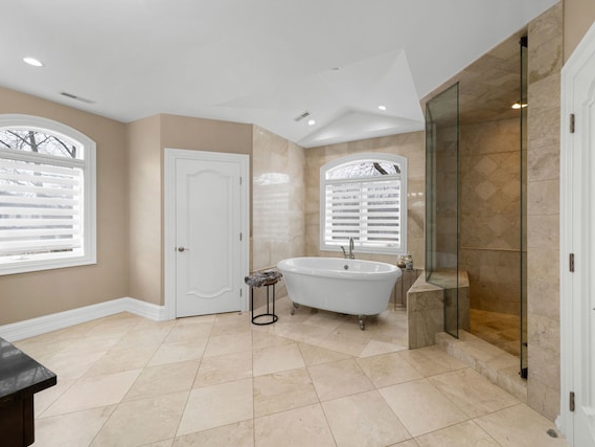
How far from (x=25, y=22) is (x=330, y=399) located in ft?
11.1

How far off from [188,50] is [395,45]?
5.46ft

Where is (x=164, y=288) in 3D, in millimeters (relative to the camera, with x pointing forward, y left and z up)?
(3712, 1669, -820)

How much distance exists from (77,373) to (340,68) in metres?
3.64

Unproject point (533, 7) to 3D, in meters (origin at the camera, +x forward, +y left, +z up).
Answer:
(1.71, -1.47, 1.34)

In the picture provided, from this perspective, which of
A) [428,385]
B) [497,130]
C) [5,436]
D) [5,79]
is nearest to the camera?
[5,436]

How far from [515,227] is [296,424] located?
351cm

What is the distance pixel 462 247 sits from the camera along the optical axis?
154 inches

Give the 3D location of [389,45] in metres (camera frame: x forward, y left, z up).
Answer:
(2.19, -0.72, 1.38)

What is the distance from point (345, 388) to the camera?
2146mm

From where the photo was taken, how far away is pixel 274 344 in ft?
9.65

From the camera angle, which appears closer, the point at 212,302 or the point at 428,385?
the point at 428,385

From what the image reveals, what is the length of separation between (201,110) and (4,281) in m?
2.71

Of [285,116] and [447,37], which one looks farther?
[285,116]

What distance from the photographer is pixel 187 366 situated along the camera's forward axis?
2548mm

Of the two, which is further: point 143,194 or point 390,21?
point 143,194

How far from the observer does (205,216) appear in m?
3.82

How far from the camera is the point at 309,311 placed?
3.92 m

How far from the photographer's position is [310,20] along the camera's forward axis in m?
1.96

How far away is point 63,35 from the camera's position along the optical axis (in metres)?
2.20

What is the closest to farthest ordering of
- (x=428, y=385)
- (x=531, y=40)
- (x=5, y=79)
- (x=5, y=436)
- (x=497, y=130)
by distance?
1. (x=5, y=436)
2. (x=531, y=40)
3. (x=428, y=385)
4. (x=5, y=79)
5. (x=497, y=130)

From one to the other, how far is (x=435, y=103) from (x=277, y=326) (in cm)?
309

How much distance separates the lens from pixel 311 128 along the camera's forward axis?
447cm
